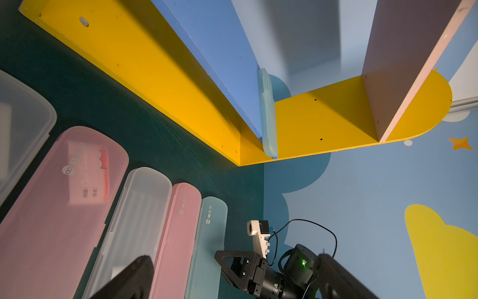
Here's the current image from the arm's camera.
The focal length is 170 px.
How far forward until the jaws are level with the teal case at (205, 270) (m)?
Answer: 0.157
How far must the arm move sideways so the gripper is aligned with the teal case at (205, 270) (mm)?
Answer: 65 to the left
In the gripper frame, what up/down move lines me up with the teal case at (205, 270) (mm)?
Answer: 260 down
